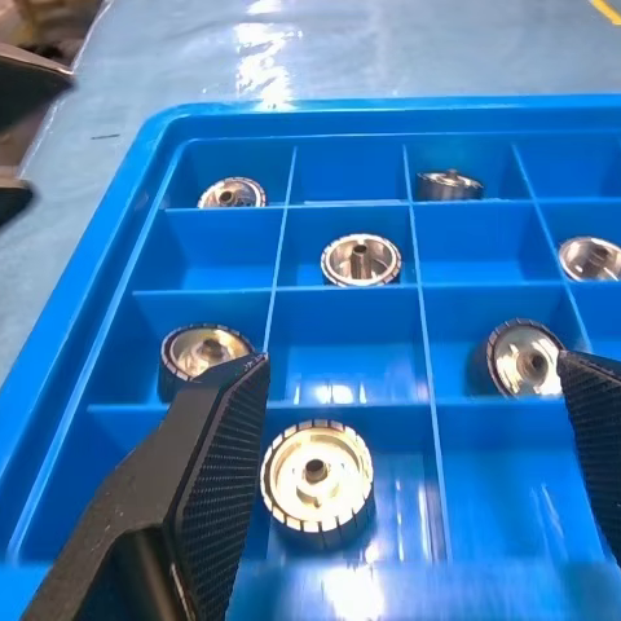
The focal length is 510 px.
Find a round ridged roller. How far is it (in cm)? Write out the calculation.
Pixel: (316, 472)
Edge pixels: (314, 419), (319, 549)
Span in the image = √((319 − 314)² + (549 − 419)²) = 130 px
Real span ≈ 3.7 cm
Distance = focal length × real span ÷ span in the image = 510 × 3.7 ÷ 130 = 14.5 cm
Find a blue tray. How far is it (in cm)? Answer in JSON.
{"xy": [485, 533], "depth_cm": 16.0}
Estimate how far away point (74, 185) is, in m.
0.317
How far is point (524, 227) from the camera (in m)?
0.216
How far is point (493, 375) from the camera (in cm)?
17.6
